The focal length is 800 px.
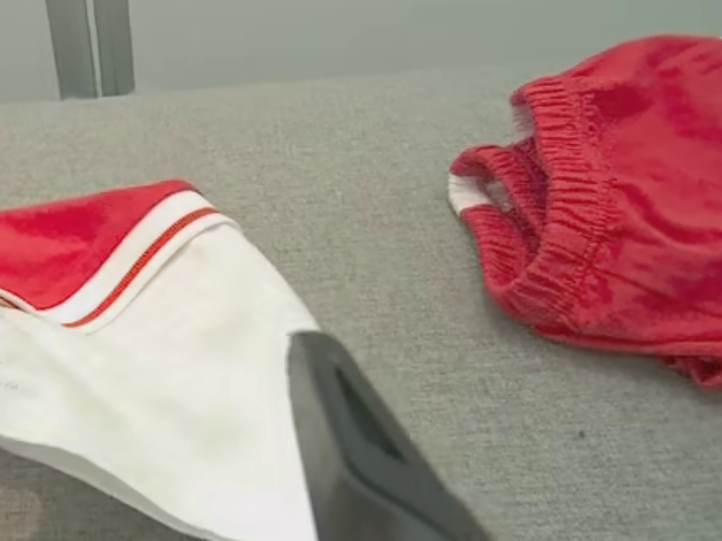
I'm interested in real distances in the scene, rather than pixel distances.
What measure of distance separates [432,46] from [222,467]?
65.2cm

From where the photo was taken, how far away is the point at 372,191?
0.364 meters

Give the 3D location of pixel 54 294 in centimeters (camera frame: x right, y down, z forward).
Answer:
(-9.4, 0.8, 23.9)

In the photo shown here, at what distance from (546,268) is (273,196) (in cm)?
12.4

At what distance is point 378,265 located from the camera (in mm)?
318

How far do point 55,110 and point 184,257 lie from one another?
229 millimetres

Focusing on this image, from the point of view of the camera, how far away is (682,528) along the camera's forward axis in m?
0.244

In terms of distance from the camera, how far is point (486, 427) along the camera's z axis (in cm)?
26.1

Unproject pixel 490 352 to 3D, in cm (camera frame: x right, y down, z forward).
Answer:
(4.0, 2.7, 28.7)

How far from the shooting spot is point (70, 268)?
0.248 m

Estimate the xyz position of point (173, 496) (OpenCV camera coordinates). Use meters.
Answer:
(-0.046, 0.058, 0.199)

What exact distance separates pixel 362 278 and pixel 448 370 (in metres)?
0.052

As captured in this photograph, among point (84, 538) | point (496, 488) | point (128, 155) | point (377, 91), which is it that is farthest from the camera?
point (377, 91)

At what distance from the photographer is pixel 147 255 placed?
251mm

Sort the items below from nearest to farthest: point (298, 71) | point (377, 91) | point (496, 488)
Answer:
point (496, 488) → point (377, 91) → point (298, 71)

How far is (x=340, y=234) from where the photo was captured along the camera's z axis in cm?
33.3

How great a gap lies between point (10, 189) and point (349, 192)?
0.499 ft

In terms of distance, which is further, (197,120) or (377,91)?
(377,91)

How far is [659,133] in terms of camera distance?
348 mm

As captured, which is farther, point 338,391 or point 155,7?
point 155,7

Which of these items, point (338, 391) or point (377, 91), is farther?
point (377, 91)

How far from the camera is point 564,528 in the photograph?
0.237 metres

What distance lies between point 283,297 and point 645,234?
0.353 ft
